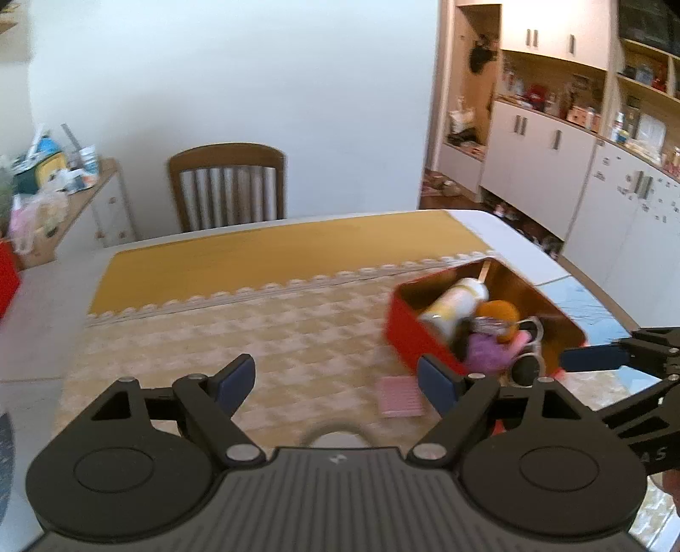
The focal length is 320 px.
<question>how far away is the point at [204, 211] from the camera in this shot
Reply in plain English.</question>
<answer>Estimated at 45.2 inches.</answer>
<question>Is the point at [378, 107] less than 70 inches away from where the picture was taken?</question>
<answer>yes</answer>
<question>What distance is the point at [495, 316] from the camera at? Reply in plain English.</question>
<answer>12.6 inches or so.</answer>
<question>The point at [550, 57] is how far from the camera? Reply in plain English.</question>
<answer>Its depth is about 55.5 inches.</answer>
